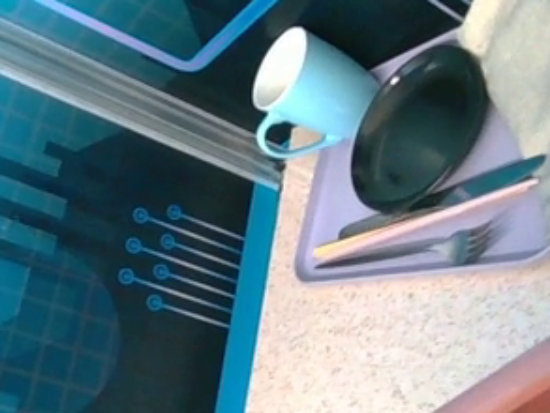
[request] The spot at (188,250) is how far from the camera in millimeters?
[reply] About 846 millimetres.
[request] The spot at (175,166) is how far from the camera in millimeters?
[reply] About 868 millimetres.
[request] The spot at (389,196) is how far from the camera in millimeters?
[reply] About 640 millimetres.
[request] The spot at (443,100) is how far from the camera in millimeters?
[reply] About 639 millimetres.
